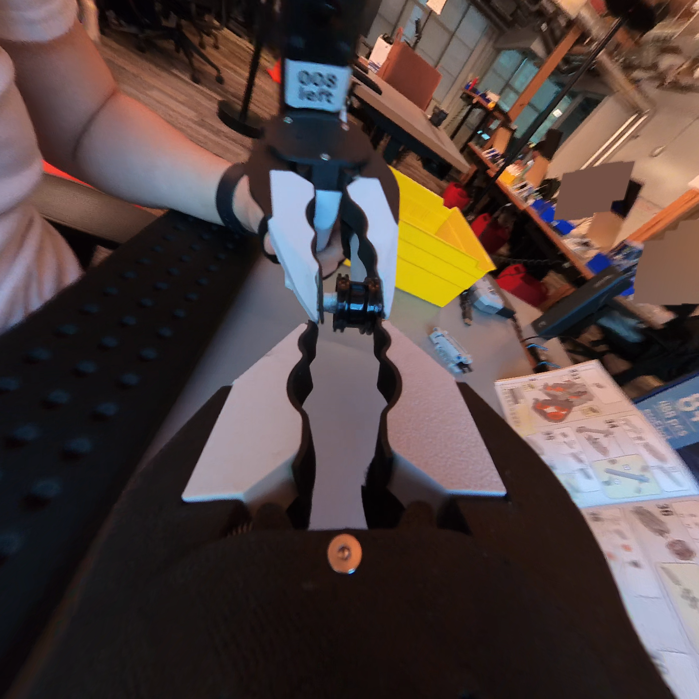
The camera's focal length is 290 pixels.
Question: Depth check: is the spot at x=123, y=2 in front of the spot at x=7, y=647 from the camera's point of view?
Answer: No

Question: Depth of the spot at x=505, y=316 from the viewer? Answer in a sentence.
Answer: In this image, the depth of the spot at x=505, y=316 is roughly 626 mm.

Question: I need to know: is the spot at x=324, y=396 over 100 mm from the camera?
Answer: Yes

